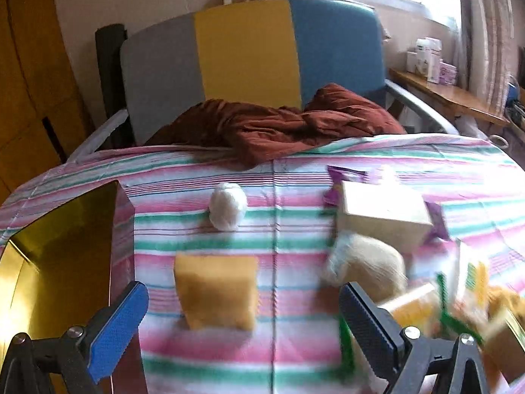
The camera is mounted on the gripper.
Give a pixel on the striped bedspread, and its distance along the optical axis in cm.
(x=274, y=365), 15 cm

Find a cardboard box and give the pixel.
(x=384, y=214)

